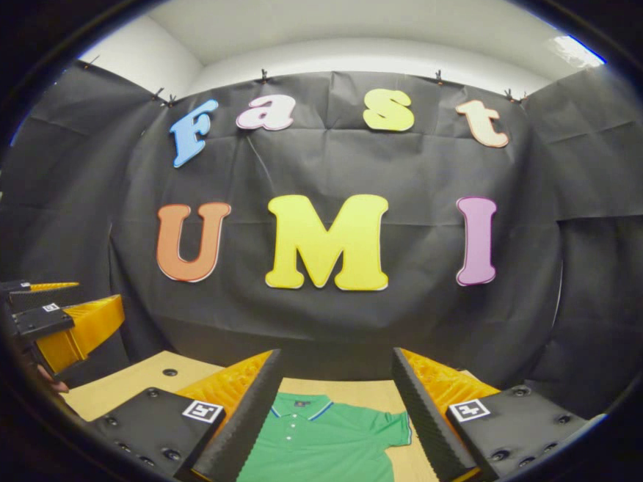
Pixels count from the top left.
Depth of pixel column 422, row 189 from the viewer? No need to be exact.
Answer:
65 centimeters
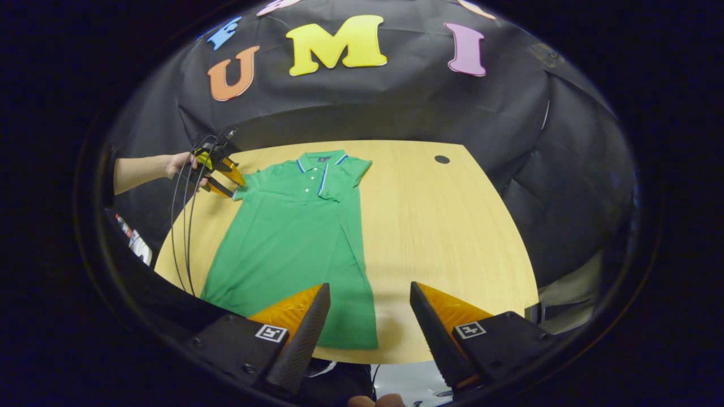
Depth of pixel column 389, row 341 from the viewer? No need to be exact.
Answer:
21 centimeters
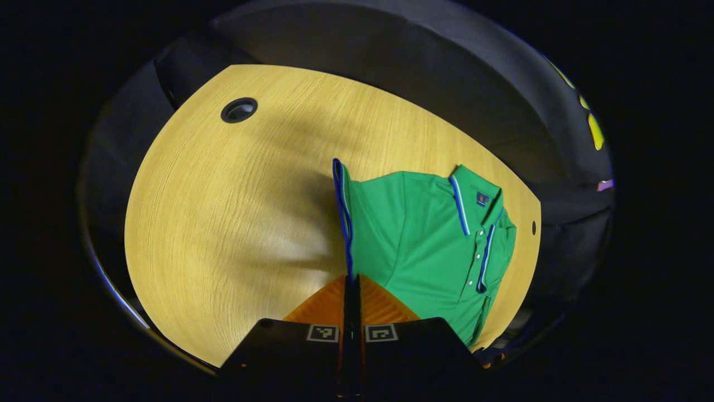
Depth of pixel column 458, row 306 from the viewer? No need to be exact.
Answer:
21 centimeters
